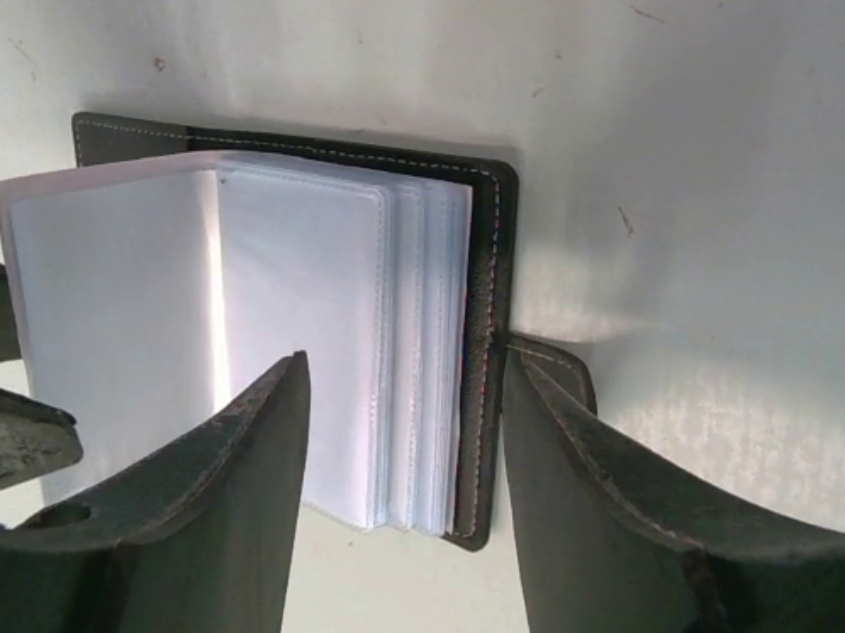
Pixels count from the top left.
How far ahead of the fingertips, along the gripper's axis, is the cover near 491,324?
2.4 cm
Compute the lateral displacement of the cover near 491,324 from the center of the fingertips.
right: 2.1 cm
